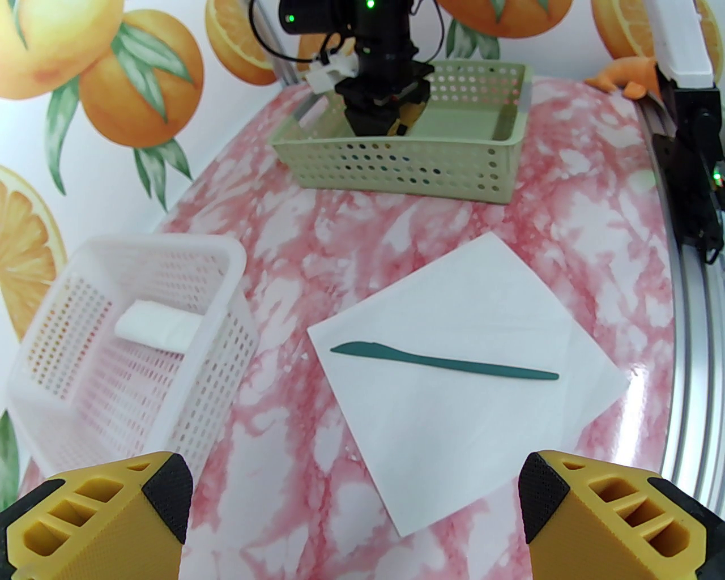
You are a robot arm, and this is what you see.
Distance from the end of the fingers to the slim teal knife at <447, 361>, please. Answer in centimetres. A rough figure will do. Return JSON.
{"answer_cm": 21}

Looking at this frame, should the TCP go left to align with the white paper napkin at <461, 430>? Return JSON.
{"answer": false}

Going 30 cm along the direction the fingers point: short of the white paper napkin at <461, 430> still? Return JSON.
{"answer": false}

